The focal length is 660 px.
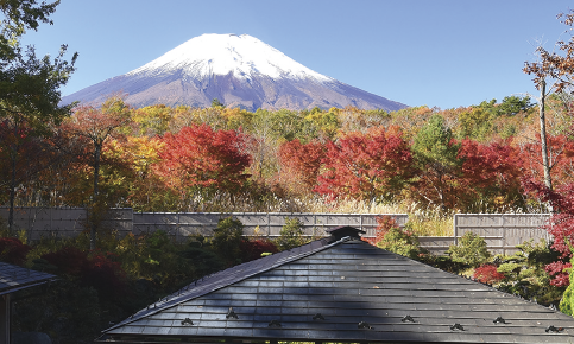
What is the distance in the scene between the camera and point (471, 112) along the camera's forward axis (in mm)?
55683

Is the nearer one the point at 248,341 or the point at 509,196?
the point at 248,341

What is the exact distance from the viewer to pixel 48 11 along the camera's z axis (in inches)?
841

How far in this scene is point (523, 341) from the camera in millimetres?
6421

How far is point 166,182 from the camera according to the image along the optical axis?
2780 centimetres

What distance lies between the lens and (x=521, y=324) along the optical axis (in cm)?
674

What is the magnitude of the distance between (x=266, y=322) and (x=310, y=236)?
1846cm

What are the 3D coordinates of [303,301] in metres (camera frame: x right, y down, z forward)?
(0.16, 1.34, 6.87)

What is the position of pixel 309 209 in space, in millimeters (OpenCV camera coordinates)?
(843, 1565, 27886)

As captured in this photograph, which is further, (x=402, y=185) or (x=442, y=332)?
(x=402, y=185)

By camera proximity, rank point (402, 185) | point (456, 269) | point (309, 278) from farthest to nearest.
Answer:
1. point (402, 185)
2. point (456, 269)
3. point (309, 278)

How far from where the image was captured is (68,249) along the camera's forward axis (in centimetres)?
1901

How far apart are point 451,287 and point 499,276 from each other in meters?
13.3

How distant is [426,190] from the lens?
29666 mm

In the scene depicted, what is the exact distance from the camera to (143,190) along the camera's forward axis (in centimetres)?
2907

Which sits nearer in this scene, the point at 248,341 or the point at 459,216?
the point at 248,341

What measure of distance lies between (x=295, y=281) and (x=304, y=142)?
2889 cm

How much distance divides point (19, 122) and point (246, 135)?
17892mm

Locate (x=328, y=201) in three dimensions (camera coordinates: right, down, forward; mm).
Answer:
(1681, 1282, 29276)

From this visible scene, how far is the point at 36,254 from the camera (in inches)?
752

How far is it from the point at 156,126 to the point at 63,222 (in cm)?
2378

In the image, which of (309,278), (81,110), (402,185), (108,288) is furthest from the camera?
(81,110)

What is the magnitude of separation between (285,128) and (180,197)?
1935 cm
